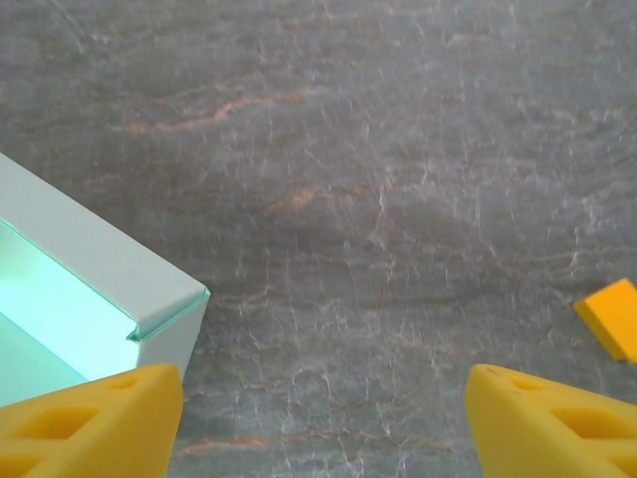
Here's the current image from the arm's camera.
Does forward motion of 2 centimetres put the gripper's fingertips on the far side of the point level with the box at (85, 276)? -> no
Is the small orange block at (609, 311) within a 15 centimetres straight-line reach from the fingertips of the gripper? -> no
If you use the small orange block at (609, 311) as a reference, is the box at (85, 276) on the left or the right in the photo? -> left
